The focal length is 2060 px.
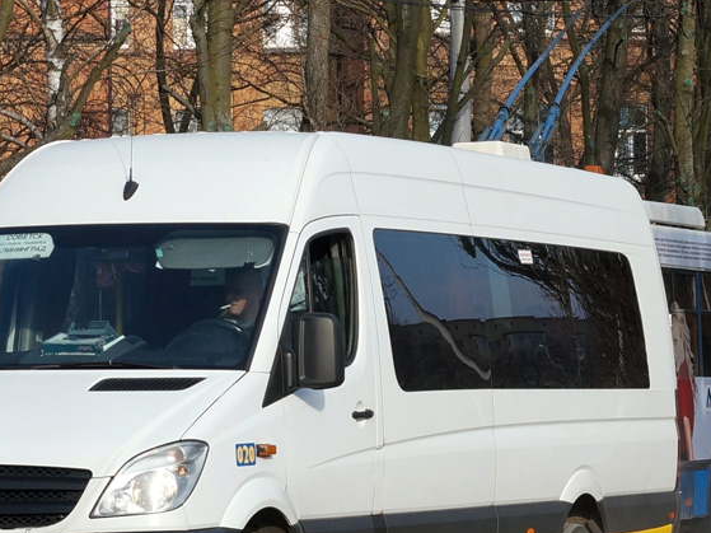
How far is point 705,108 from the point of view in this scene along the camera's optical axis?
1168 inches

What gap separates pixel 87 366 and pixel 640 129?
30363mm

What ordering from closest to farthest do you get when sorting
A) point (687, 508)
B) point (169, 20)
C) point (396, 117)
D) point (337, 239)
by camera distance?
point (337, 239) < point (687, 508) < point (396, 117) < point (169, 20)

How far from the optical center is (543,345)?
1162cm

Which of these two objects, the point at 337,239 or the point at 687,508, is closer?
the point at 337,239

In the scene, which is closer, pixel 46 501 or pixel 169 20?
pixel 46 501

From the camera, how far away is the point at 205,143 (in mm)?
10037

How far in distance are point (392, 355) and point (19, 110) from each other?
83.2 feet

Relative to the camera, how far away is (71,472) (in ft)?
27.1

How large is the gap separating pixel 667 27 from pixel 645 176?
10.8 feet

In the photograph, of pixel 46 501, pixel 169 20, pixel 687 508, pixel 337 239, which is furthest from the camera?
pixel 169 20

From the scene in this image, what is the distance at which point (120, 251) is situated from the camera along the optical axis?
31.2 ft

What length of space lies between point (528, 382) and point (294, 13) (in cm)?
2304

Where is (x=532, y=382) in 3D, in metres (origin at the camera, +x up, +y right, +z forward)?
(-0.64, 0.97, 11.40)

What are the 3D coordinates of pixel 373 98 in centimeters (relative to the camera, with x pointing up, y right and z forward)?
(253, 27, 3116)

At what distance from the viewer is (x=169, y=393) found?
858 centimetres

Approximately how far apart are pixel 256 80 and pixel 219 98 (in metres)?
23.9

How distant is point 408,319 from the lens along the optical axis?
33.4 feet

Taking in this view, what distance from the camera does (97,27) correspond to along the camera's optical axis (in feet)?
127

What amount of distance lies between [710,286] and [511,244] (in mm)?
8100

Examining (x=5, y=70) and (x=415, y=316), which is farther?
(x=5, y=70)

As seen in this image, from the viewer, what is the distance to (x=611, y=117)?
27756mm

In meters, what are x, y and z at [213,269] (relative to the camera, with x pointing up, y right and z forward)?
(-0.01, -0.65, 9.38)
